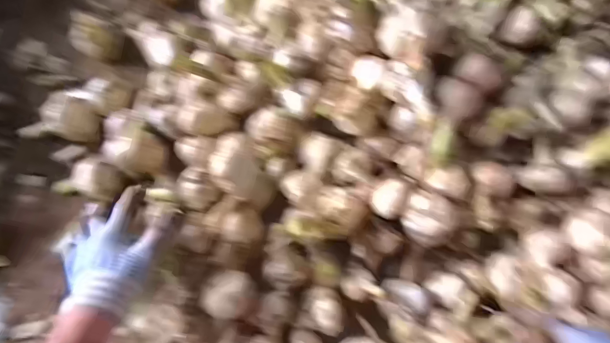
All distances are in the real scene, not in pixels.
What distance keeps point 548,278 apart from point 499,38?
0.400 m

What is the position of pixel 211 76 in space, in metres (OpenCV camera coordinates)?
(-0.128, -0.130, 0.479)

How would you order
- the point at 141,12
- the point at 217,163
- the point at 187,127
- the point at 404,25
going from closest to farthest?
the point at 404,25 → the point at 217,163 → the point at 187,127 → the point at 141,12

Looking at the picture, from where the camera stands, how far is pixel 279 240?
0.413 meters

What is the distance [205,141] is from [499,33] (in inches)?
20.12

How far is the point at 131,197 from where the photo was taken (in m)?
0.393

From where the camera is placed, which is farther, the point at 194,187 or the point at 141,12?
the point at 141,12

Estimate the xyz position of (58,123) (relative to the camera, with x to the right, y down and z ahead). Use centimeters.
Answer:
(-33.6, -6.5, 48.1)

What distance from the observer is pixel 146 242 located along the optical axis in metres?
0.359

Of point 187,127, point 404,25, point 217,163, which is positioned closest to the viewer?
point 404,25

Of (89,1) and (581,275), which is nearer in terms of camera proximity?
(581,275)

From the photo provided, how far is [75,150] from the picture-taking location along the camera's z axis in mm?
498

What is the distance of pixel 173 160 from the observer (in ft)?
1.623

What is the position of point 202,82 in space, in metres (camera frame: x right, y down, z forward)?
(-0.139, -0.122, 0.478)

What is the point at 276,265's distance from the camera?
1.377 ft

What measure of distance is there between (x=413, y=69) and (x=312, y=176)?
6.79 inches

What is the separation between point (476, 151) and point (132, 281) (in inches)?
15.93

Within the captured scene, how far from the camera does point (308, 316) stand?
16.34 inches

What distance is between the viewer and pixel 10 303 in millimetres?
451

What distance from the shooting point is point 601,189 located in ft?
1.322

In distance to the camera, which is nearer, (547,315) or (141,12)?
(547,315)

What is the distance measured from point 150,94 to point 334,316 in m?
0.379

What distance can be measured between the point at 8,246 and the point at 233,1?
466mm
